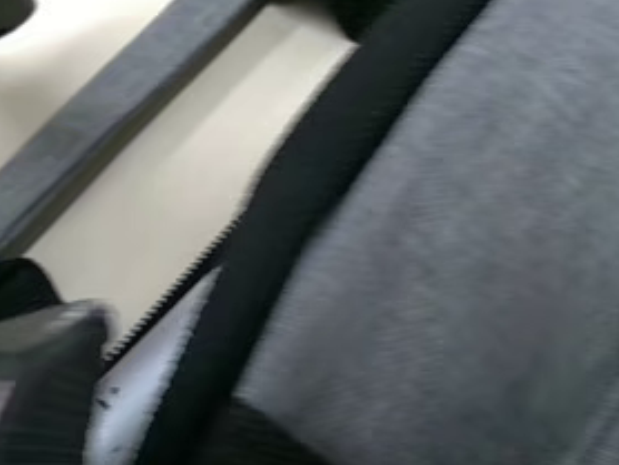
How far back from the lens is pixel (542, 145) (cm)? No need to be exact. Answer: Its depth is about 11 cm.
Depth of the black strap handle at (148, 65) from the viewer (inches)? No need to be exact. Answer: I'd estimate 8 in.
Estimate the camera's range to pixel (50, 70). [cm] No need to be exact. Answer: I'd say 20 cm.
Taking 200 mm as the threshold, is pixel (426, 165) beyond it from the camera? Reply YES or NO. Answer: NO
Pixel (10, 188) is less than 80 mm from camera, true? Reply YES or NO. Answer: NO
